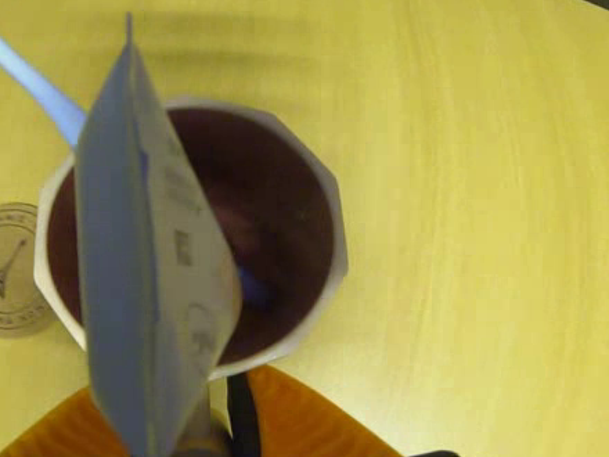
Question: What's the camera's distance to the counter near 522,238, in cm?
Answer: Estimated at 27.9 cm.

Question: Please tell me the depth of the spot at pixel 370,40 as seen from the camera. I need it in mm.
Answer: About 305 mm from the camera.

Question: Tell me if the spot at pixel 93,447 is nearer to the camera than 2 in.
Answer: no

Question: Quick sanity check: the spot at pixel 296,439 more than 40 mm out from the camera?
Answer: yes

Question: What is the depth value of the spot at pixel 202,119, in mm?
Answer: Approximately 114 mm.

